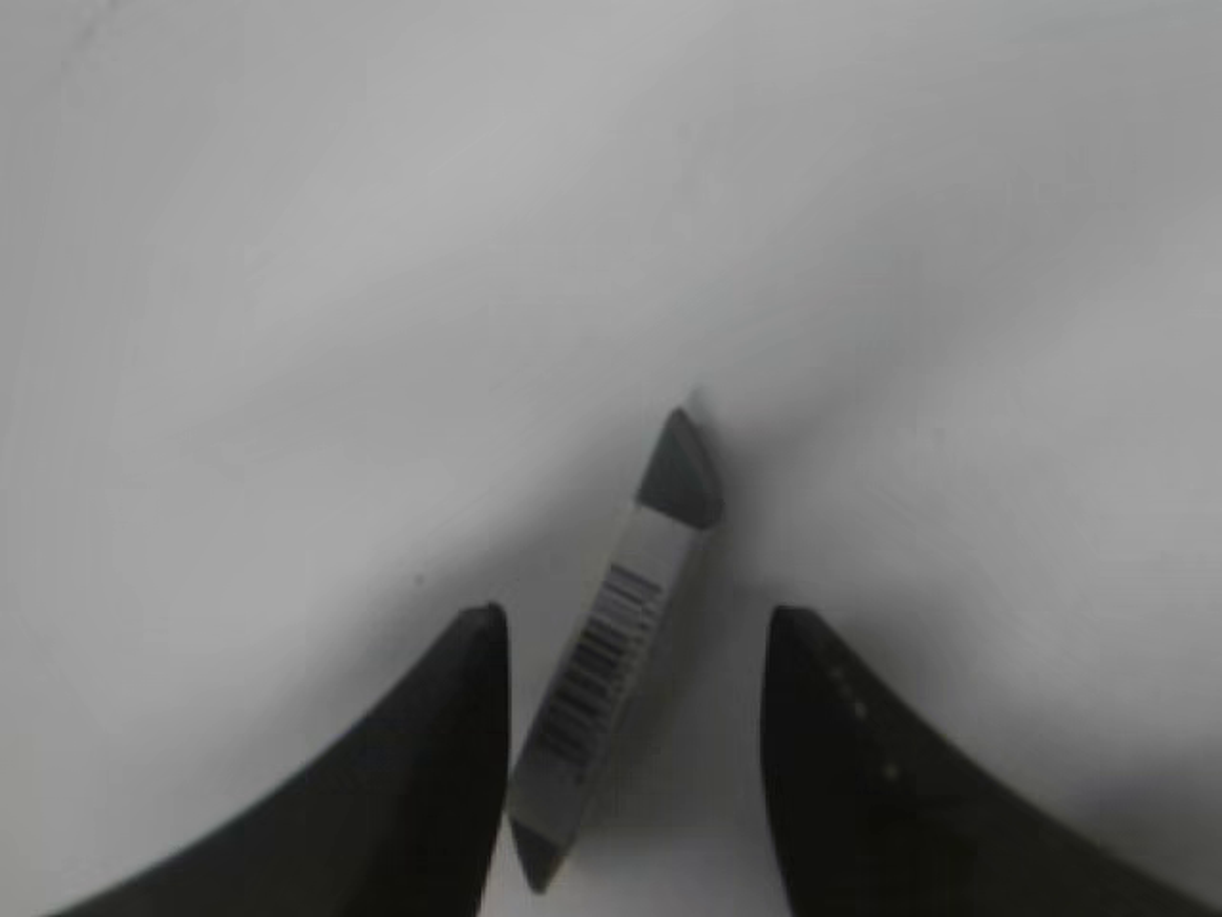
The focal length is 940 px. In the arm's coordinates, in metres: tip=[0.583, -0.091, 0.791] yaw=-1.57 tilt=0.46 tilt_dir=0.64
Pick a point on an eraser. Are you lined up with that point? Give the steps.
Eraser: at (615, 660)
Where the gripper would land: (635, 700)
Gap right in the picture ≈ -0.003 m
Gap up in the picture ≈ 0.005 m
Picture right, in the arm's axes = (cos(yaw), sin(yaw)) = (cos(-1.57), sin(-1.57)) = (0.001, -1.000)
Picture up, in the arm's axes = (-sin(yaw), cos(yaw)) = (1.000, 0.001)
Move = gap right * picture right + gap up * picture up = -0.003 * (0.001, -1.000) + 0.005 * (1.000, 0.001) = (0.005, 0.003) m
Goal = tip + move = (0.583, -0.091) + (0.005, 0.003) = (0.588, -0.088) m
Length of the move = sqrt(0.005^2 + 0.003^2) = 0.006 m
Lined up (within 0.02 m)? 0.006 < 0.02, so yes
